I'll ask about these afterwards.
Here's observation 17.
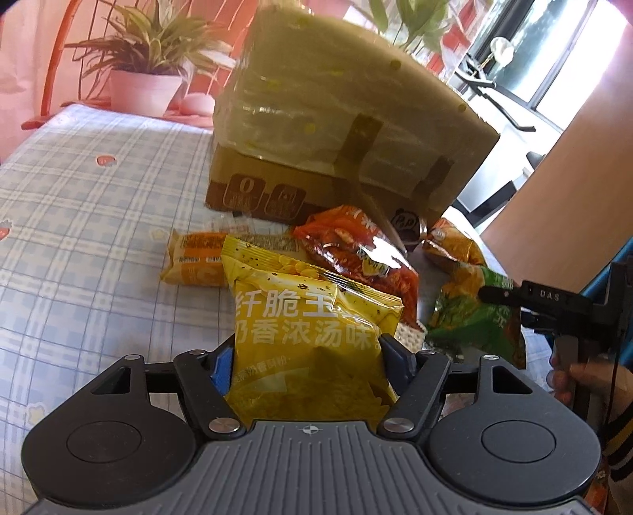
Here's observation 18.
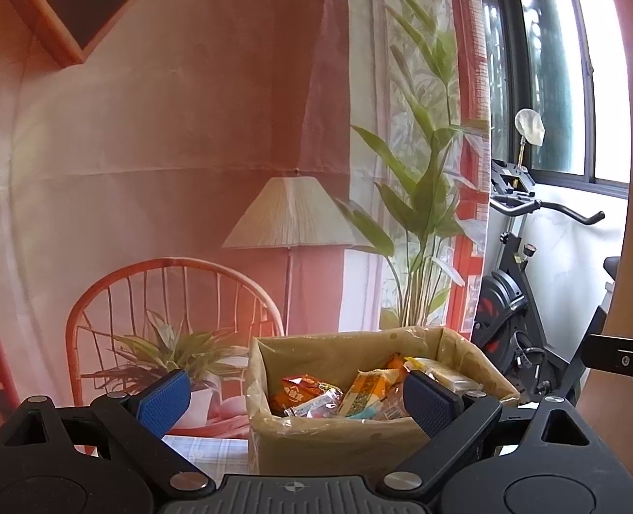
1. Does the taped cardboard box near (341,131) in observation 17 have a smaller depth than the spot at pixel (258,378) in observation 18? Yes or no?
yes
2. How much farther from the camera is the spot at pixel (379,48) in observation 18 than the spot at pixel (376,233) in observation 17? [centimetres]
34.8
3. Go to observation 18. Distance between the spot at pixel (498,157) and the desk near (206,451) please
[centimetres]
199.3
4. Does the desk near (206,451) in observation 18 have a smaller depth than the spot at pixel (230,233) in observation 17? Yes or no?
no
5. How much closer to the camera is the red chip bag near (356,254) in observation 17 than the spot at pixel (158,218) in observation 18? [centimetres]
29.0
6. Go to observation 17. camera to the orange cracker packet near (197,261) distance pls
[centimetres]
20.3
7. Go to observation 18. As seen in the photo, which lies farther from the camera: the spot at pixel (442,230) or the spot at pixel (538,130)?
spot at pixel (538,130)
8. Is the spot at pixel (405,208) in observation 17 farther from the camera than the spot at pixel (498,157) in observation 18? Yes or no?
no
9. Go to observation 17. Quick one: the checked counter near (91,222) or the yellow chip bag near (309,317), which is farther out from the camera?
checked counter
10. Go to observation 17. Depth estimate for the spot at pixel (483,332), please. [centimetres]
28.3
